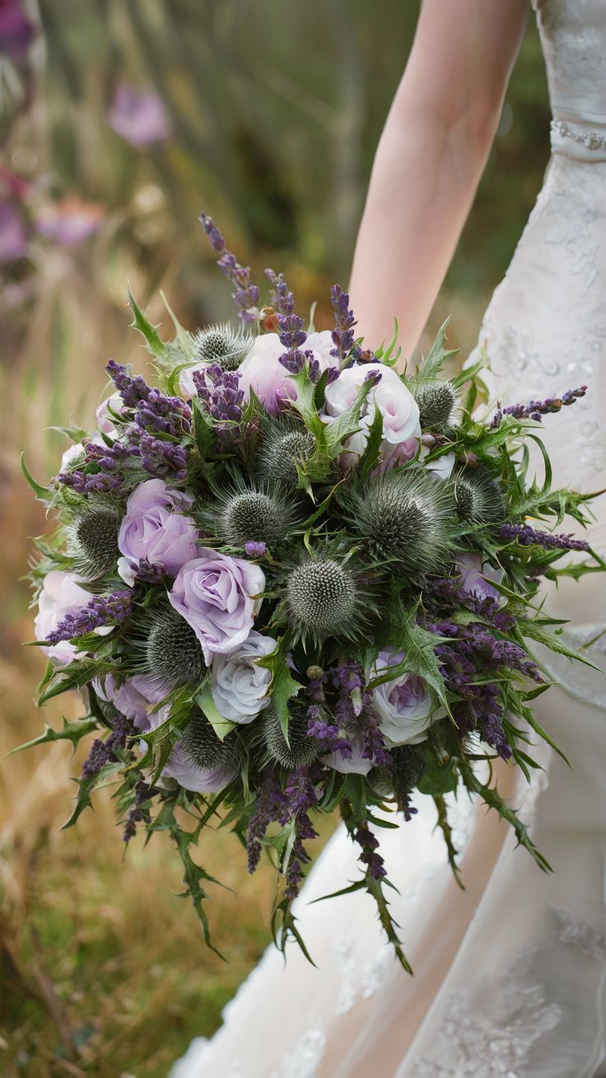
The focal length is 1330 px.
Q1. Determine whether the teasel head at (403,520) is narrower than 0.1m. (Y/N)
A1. Y

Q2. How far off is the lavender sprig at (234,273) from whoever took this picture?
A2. 0.82m

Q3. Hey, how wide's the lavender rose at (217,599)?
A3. 0.06m

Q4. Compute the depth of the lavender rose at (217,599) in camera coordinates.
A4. 0.71m

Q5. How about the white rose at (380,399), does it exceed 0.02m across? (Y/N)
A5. Y

